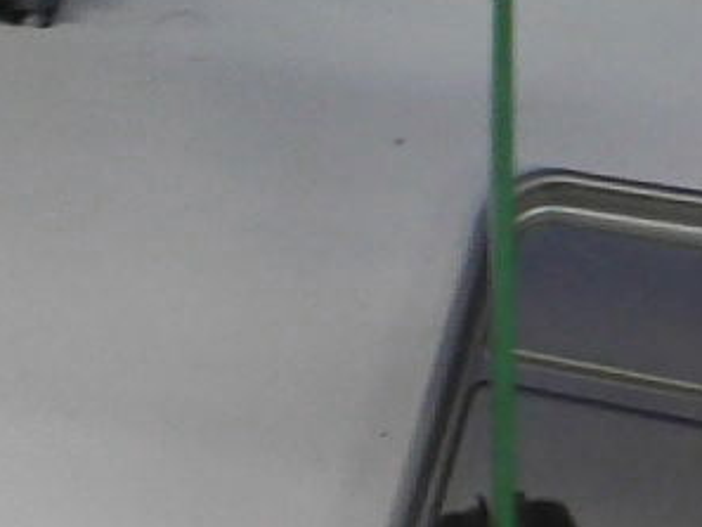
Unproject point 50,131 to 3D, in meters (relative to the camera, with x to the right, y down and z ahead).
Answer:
(-0.083, -0.037, 0.338)

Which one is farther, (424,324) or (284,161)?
(284,161)

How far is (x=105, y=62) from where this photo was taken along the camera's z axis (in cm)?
34.5

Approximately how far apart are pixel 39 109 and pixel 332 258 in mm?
101

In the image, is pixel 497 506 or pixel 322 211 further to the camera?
pixel 322 211

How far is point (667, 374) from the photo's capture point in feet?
0.87

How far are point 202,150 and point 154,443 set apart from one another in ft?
0.27

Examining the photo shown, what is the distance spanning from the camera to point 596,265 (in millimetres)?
281

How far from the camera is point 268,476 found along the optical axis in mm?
278

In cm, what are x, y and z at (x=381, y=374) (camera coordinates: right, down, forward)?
(0.7, 2.7, 28.4)

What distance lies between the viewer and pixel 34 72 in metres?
0.35

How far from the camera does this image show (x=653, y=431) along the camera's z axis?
26.0 centimetres

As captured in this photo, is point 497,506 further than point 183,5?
No

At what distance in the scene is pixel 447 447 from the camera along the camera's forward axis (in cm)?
26.7

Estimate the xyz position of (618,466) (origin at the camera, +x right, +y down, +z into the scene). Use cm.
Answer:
(6.0, 4.6, 25.8)

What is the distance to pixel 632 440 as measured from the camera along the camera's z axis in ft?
0.85

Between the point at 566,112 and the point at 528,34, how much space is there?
2.8cm

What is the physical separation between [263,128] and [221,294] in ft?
0.16

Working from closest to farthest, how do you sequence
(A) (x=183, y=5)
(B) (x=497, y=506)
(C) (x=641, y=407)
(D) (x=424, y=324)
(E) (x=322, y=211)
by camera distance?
(B) (x=497, y=506) → (C) (x=641, y=407) → (D) (x=424, y=324) → (E) (x=322, y=211) → (A) (x=183, y=5)

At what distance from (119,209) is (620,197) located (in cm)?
13.3

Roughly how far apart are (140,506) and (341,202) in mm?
91

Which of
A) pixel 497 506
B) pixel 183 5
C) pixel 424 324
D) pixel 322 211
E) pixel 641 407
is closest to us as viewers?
pixel 497 506

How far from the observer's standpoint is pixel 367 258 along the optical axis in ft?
0.98
